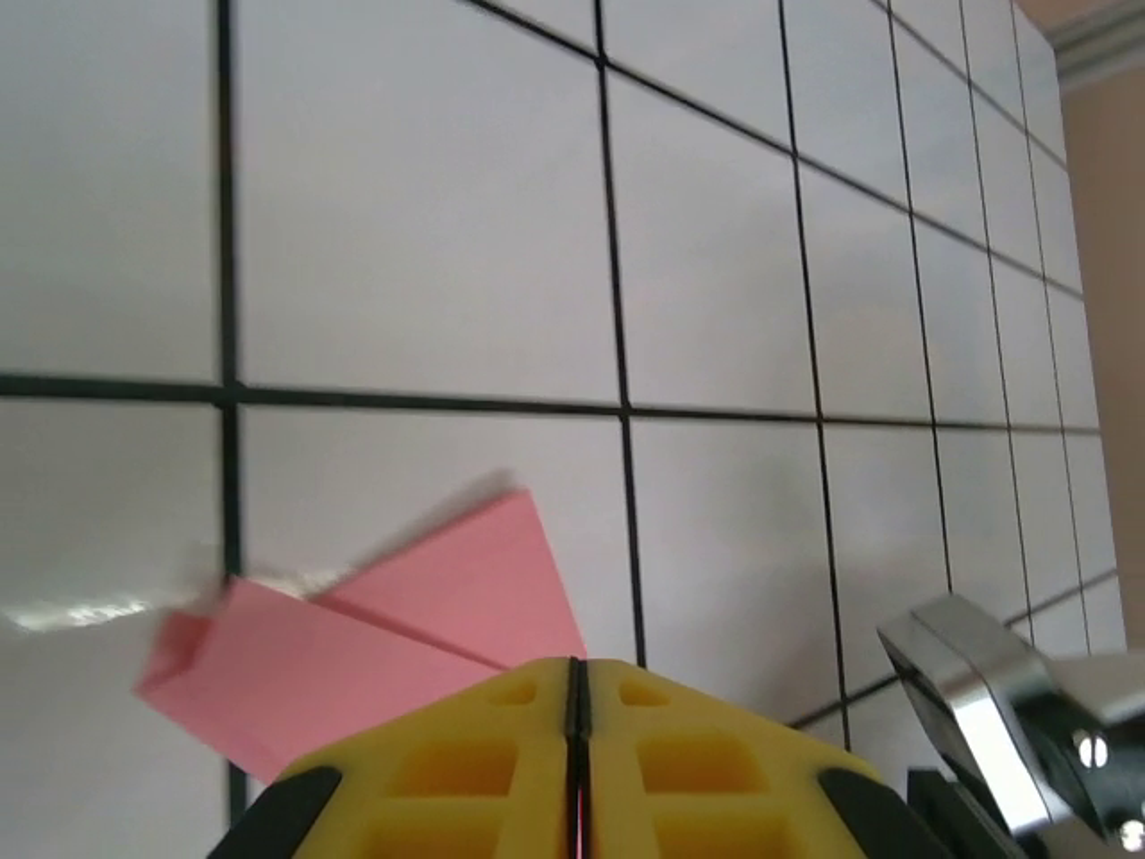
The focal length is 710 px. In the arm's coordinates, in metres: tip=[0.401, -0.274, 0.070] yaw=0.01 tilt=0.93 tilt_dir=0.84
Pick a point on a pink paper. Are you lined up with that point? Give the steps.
Pink paper: at (474, 589)
Going straight down, the gripper lands at: (371, 648)
Offset right in the image ≈ 0.023 m
Offset up in the image ≈ 0.011 m
Image right, in the arm's axes = (cos(yaw), sin(yaw)) = (cos(0.01), sin(0.01)) = (1.000, 0.010)
Image up, in the arm's axes = (-sin(yaw), cos(yaw)) = (-0.010, 1.000)
Move = offset right × image right + offset up × image up = 0.023 × (1.000, 0.010) + 0.011 × (-0.010, 1.000) = (0.023, 0.011) m
New position = tip + move = (0.401, -0.274) + (0.023, 0.011) = (0.424, -0.263) m
Length of the move = √(0.023² + 0.011²) = 0.025 m
Lined up (within 0.02 m)? 0.025 ≥ 0.02, so no
